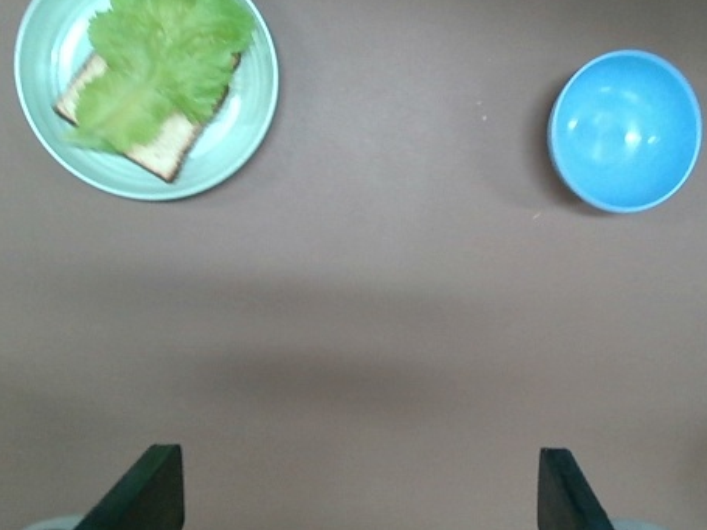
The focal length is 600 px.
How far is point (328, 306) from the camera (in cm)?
53.0
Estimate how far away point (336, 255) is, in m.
0.529
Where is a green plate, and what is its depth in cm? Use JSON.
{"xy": [52, 41], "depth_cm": 47.7}
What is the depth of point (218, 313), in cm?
51.8
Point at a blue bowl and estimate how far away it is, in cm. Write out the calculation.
Position in the image: (625, 126)
Opposite edges: (571, 187), (682, 76)
Size in the image = sqrt((682 - 571)**2 + (187 - 76)**2) = 157 px
Physical size ~ 13.3 cm
Depth = focal length * physical size / size in the image = 600 * 13.3 / 157 = 50.8 cm
